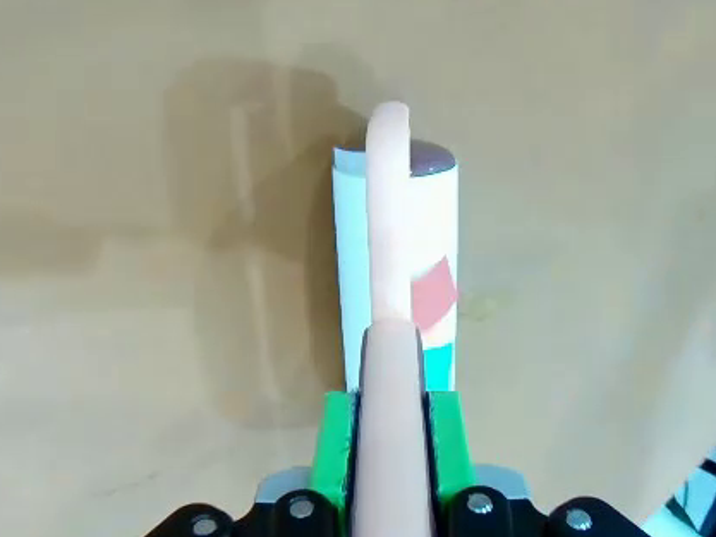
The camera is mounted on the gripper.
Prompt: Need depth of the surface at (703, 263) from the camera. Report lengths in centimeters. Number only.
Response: 43.5

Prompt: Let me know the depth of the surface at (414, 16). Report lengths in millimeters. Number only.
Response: 210

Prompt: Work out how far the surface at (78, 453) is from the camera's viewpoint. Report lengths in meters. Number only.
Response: 0.186

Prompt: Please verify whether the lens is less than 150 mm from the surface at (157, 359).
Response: nope

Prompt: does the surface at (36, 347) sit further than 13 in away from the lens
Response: nope

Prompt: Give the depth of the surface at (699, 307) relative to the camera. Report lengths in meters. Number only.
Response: 0.459

